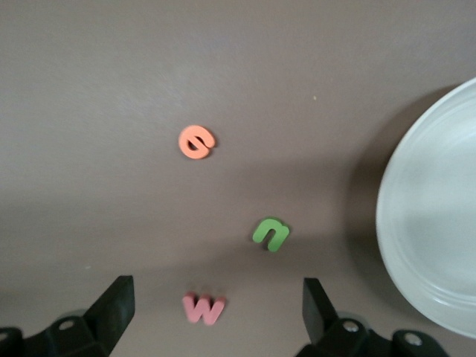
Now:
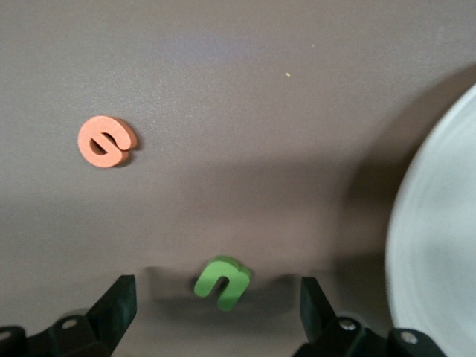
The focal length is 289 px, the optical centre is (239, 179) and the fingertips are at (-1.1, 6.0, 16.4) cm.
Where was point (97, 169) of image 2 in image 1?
[189, 159]
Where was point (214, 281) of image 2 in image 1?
[266, 232]
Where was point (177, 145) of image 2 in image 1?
[241, 144]
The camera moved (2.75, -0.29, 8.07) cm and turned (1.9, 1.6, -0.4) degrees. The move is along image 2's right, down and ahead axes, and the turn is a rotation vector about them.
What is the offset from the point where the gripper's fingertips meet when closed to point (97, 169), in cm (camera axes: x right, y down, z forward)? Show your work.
Match in image 1: (189, 159)
Lens distortion: small
Corrected for the turn = (189, 159) rotated by (-1.9, -1.6, 0.4) degrees = (181, 168)
Disparity in x = 181 - 97 = 84 px
Pixels from centre = 181 - 239 = -58 px
Depth = (focal length * move right - pixels from centre * move ahead) / disparity = (289 * 2.75 - (-58) * 8.07) / 84 = (794.75 - (-468.06)) / 84 = 1262.81 / 84 = 15.0 cm
Right of the camera = (x - centre x) * depth / focal length = (97 - 239) * 15.0 / 289 = -7.4 cm
Down from the camera = (y - centre y) * depth / focal length = (169 - 179) * 15.0 / 289 = -0.5 cm
Offset = (right, down, depth) - fingertips = (-7.4, -0.5, 15.0) - (-1.1, 6.0, 16.4) = (-6.3, -6.5, -1.4) cm
Between the fingers? no
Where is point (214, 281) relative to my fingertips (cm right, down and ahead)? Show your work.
Match in image 1: (266, 232)
Lens distortion: small
Corrected for the turn = (266, 232) rotated by (-1.9, -1.6, 0.4) degrees = (258, 242)
Disparity in x = 258 - 214 = 44 px
Pixels from centre = 258 - 239 = 19 px
Depth = (focal length * move right - pixels from centre * move ahead) / disparity = (289 * 2.75 - 19 * 8.07) / 44 = (794.75 - 153.33) / 44 = 641.42 / 44 = 14.6 cm
Right of the camera = (x - centre x) * depth / focal length = (214 - 239) * 14.6 / 289 = -1.3 cm
Down from the camera = (y - centre y) * depth / focal length = (281 - 179) * 14.6 / 289 = 5.2 cm
Offset = (right, down, depth) - fingertips = (-1.3, 5.2, 14.6) - (-1.1, 6.0, 16.4) = (-0.2, -0.8, -1.8) cm
Between the fingers? maybe
